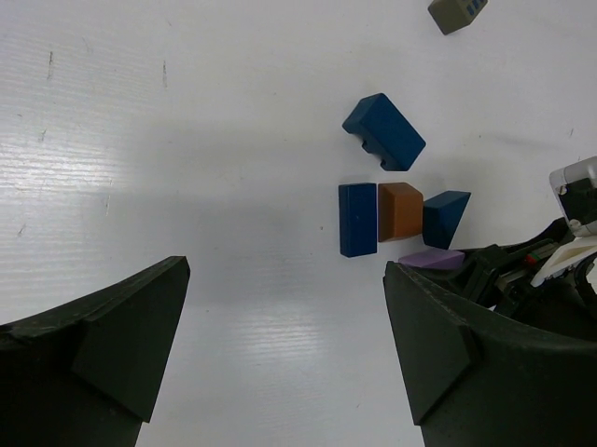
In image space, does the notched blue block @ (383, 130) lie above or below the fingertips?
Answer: above
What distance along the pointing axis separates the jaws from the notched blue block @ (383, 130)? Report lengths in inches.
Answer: approximately 6.0 inches
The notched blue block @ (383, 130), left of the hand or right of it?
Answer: right
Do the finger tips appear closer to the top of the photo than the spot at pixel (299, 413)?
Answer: yes
